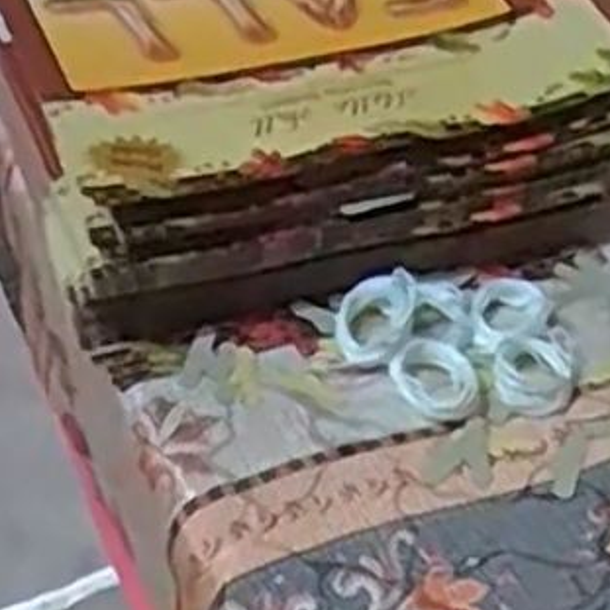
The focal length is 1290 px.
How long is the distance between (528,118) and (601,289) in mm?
71

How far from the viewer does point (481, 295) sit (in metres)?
0.467

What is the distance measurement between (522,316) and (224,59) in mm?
141

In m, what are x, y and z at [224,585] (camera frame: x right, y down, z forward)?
(-0.025, 0.085, 0.387)

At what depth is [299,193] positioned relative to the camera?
0.432 meters

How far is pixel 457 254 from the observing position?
0.482 metres

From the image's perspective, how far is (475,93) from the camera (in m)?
0.461

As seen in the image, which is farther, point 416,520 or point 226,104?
point 226,104

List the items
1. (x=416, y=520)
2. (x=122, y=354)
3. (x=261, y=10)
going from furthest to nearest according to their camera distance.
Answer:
(x=261, y=10), (x=122, y=354), (x=416, y=520)

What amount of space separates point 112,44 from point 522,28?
5.91 inches

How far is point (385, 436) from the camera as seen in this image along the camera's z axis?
1.403 ft

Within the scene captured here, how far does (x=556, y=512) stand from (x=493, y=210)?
0.116 metres

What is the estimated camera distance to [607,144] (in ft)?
1.535

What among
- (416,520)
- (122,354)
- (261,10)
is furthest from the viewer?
(261,10)

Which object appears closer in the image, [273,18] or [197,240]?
[197,240]

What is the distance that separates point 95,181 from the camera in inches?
16.04

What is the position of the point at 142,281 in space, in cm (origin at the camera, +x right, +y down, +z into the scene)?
(-5.3, -0.7, 42.4)

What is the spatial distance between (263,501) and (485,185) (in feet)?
0.463

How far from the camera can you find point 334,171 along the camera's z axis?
43.4 cm

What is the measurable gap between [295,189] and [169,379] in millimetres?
77

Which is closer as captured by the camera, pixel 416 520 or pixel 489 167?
pixel 416 520

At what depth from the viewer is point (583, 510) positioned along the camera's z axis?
16.10 inches

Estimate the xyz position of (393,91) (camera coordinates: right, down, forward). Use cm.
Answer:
(3.1, -7.5, 46.1)
